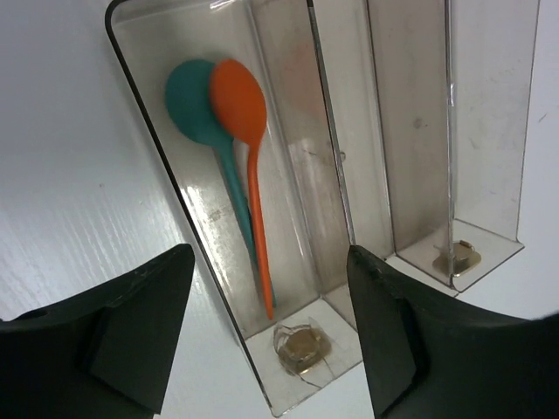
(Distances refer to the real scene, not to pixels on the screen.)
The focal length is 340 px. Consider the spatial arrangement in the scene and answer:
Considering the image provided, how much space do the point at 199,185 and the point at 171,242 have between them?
0.132 ft

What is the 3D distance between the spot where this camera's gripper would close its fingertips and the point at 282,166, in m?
0.089

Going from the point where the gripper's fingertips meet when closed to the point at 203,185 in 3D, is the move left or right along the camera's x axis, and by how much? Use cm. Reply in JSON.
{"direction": "left", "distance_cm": 4.1}

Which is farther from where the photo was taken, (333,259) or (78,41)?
(333,259)

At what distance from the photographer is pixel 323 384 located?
8.44 inches

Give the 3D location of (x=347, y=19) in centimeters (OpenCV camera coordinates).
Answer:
(4.1, -12.2, 21.1)

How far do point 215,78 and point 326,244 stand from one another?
0.146m

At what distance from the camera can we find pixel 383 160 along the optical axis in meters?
0.262

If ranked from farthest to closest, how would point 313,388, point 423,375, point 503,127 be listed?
point 503,127 → point 313,388 → point 423,375

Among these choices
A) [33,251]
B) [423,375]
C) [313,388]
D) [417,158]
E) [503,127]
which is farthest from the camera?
[417,158]

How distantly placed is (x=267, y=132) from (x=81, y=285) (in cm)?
14.2

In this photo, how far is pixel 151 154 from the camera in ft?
0.619

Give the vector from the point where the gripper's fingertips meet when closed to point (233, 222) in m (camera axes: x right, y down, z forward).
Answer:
(-0.026, -0.011, 0.073)

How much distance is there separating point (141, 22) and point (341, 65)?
4.75 inches

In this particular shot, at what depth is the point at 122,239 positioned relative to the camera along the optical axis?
19.8cm

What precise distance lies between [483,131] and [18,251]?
31.9cm

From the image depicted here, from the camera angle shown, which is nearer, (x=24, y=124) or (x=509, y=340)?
(x=509, y=340)

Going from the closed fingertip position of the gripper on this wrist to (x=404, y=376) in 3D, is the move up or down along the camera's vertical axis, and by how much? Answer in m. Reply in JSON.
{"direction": "down", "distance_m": 0.023}

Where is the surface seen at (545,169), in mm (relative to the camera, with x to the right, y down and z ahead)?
(292, -49, 374)

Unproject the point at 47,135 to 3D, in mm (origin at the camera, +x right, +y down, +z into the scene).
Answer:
(-115, -38, 165)

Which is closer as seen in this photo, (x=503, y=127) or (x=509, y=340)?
(x=509, y=340)

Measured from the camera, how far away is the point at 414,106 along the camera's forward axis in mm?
259

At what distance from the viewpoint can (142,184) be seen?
192 mm

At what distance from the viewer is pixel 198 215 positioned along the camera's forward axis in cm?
21.0

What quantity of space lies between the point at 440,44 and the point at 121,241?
0.853 feet

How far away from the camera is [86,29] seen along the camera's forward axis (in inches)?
6.22

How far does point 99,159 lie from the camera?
7.04 inches
